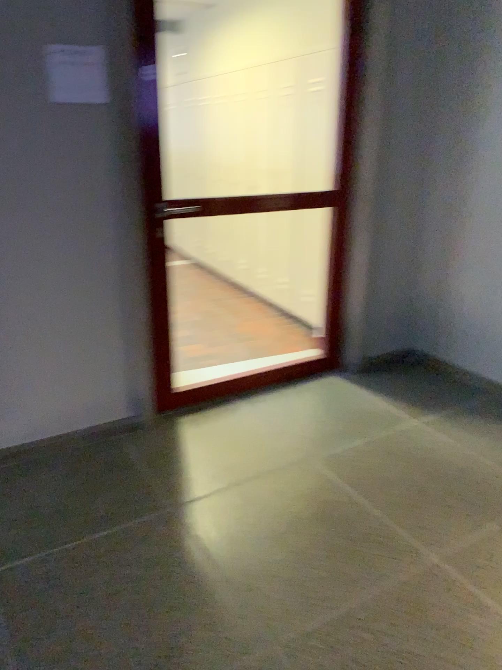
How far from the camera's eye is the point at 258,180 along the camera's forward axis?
4.69 m

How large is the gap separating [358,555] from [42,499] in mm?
1243

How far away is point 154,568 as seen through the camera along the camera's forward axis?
187 centimetres

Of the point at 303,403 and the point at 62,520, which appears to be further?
the point at 303,403

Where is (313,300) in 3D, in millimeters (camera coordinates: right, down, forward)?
(472, -197, 4109)

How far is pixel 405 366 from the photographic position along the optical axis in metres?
3.51

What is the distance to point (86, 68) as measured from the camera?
219 cm

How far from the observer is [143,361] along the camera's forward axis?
2.67 metres

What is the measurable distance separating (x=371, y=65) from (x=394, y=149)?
18.8 inches

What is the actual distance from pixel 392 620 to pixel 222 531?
0.66 meters

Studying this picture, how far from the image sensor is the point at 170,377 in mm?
3029

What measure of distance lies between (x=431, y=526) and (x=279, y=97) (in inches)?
127

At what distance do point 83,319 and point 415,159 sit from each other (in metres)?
2.08

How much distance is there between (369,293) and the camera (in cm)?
329

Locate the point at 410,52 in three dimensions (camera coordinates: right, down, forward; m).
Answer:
(0.87, -1.48, 3.00)

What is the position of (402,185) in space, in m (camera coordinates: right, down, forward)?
(0.90, -0.83, 3.26)

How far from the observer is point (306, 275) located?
4145 mm

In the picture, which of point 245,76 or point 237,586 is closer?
point 237,586

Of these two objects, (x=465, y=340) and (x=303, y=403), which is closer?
(x=303, y=403)

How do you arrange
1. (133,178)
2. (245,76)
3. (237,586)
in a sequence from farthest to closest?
1. (245,76)
2. (133,178)
3. (237,586)

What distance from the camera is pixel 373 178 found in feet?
10.00

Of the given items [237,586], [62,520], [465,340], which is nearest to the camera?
[237,586]

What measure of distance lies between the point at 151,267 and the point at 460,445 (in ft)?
5.47
